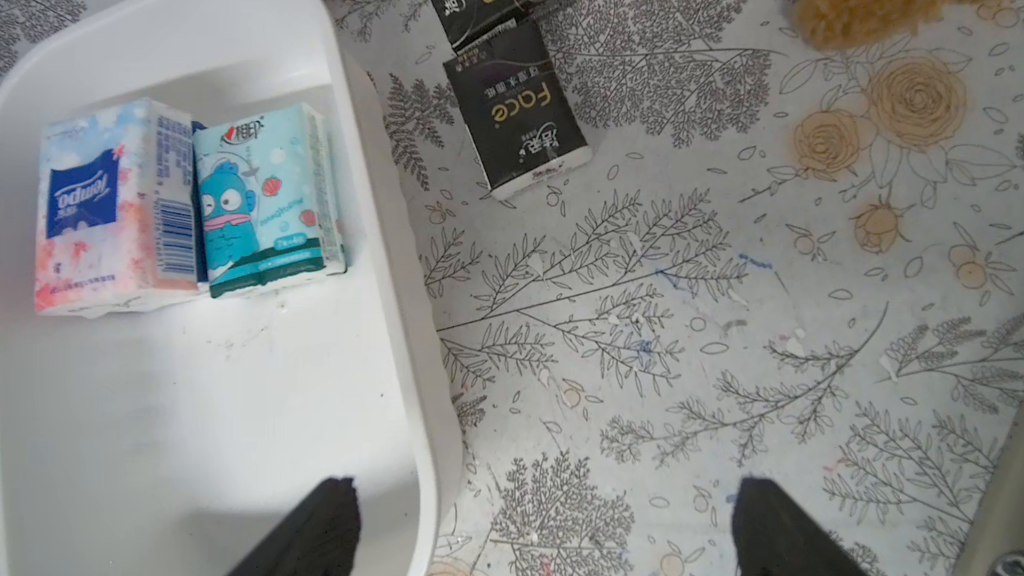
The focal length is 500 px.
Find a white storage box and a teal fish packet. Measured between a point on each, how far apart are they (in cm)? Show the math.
White storage box: pixel (167, 423), depth ≈ 23.8 cm
Teal fish packet: pixel (261, 159), depth ≈ 21.9 cm
Difference across the image ≈ 12.8 cm
Depth difference = 23.8 - 21.9 = 1.9 cm
Straight-line distance = √(difference across the image² + depth difference²) = √(12.8² + 1.9²) = 12.9 cm
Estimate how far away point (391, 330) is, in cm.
16.6
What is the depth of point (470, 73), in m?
0.223
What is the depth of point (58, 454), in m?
0.199
